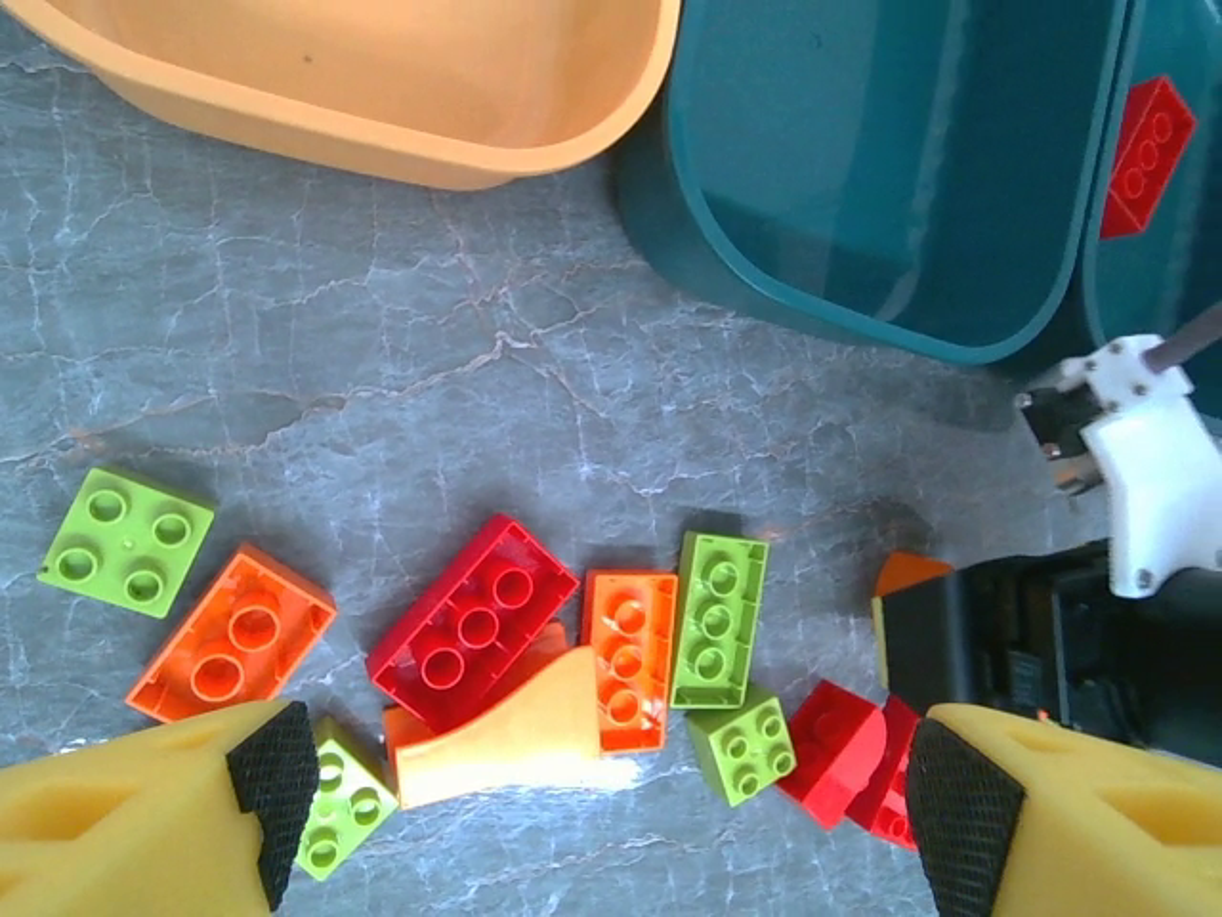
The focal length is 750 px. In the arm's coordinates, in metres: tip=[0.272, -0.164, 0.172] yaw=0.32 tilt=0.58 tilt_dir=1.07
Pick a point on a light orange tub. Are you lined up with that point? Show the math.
Light orange tub: at (443, 94)
Where the gripper would land: (395, 542)
Error right in the image ≈ 0.019 m
Error up in the image ≈ 0.141 m
Image right, in the arm's axes = (cos(yaw), sin(yaw)) = (cos(0.32), sin(0.32)) = (0.949, 0.315)
Image up, in the arm's axes = (-sin(yaw), cos(yaw)) = (-0.315, 0.949)
Move = error right × image right + error up × image up = 0.019 × (0.949, 0.315) + 0.141 × (-0.315, 0.949) = (-0.026, 0.140) m
Goal = tip + move = (0.272, -0.164) + (-0.026, 0.140) = (0.246, -0.024) m
Length of the move = √((-0.026)² + 0.140²) = 0.142 m
Lined up (within 0.02 m)? 0.142 ≥ 0.02, so no
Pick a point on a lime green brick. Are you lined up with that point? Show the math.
Lime green brick: at (745, 746)
Where the gripper would land: (395, 542)
Error right in the image ≈ 0.118 m
Error up in the image ≈ -0.082 m
Image right, in the arm's axes = (cos(yaw), sin(yaw)) = (cos(0.32), sin(0.32)) = (0.949, 0.315)
Image up, in the arm's axes = (-sin(yaw), cos(yaw)) = (-0.315, 0.949)
Move = error right × image right + error up × image up = 0.118 × (0.949, 0.315) + (-0.082) × (-0.315, 0.949) = (0.138, -0.041) m
Goal = tip + move = (0.272, -0.164) + (0.138, -0.041) = (0.410, -0.205) m
Length of the move = √(0.138² + (-0.041)²) = 0.144 m
Lined up (within 0.02 m)? 0.144 ≥ 0.02, so no
